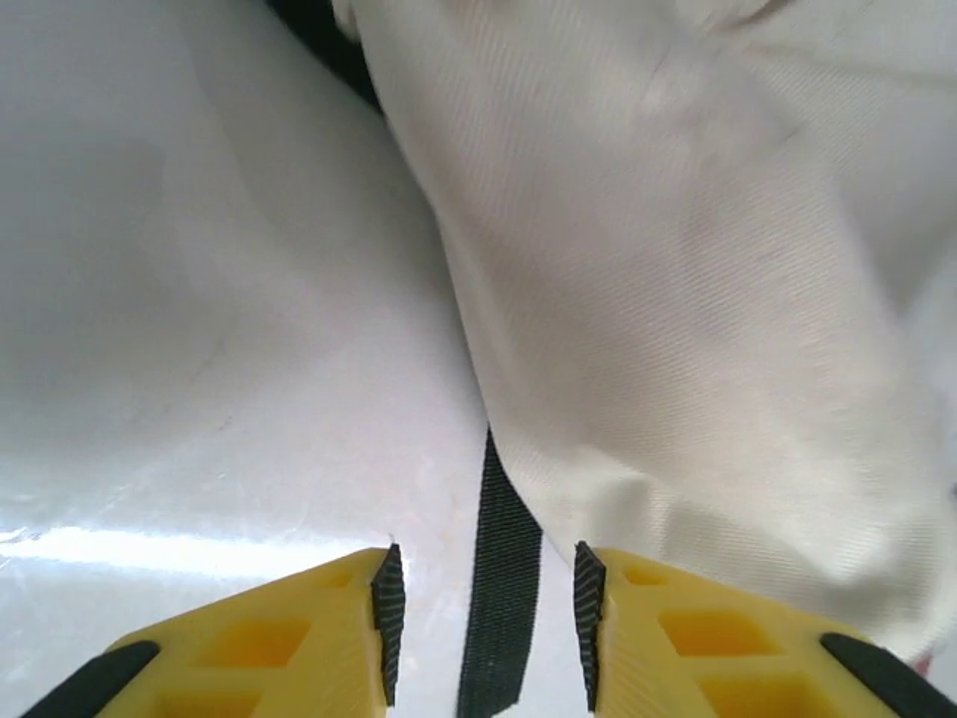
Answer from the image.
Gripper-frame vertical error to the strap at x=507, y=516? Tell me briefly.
Move the gripper 4.9 centimeters down.
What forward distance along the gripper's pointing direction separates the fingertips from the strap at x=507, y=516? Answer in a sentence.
The along-axis distance from the fingertips to the strap at x=507, y=516 works out to 6.8 centimeters.
